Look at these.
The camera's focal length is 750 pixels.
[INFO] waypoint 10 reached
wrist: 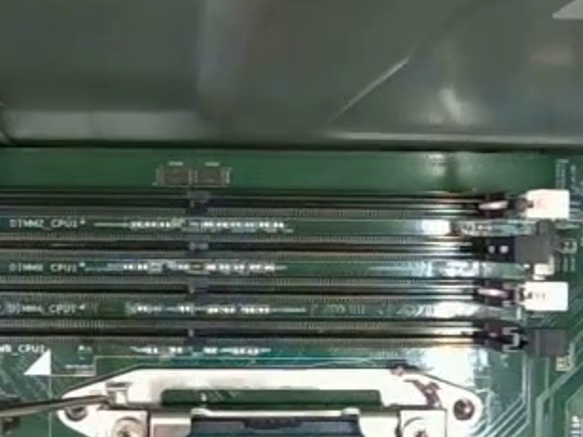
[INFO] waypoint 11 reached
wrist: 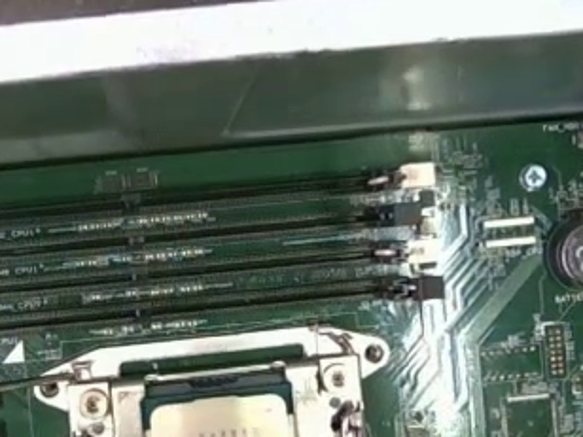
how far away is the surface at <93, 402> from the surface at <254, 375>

Just about 4.6 cm.

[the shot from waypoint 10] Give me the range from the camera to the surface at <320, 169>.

Somewhere near 18.4 cm.

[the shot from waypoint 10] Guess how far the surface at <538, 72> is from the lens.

The camera is 11.8 cm from the surface at <538, 72>.

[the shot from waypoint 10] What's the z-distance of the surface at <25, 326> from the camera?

I'd say 17.2 cm.

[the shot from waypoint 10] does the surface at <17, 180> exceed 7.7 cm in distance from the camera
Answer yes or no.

Yes.

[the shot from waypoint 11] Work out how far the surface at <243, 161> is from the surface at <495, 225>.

About 7.7 cm.

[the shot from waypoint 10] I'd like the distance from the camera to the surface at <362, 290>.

It's 18.3 cm away.

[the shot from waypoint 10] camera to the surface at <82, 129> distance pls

Close to 16.5 cm.

